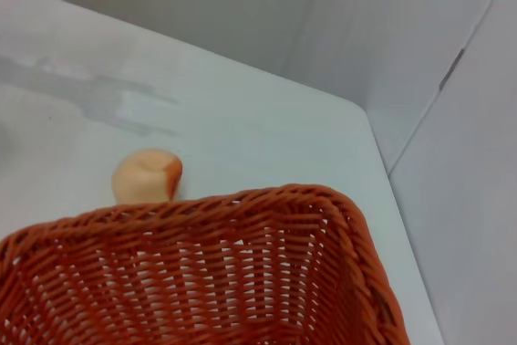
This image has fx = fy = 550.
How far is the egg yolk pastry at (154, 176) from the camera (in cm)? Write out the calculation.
Real size ~ 5.1 cm
Edges: (112, 176), (180, 176)
Apparent size = 180 - 112 = 68 px
Distance from the camera = focal length * real size / apparent size = 550 * 5.1 / 68 = 41.2 cm
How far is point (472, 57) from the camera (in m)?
0.530
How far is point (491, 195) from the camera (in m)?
0.443
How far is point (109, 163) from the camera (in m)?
0.477
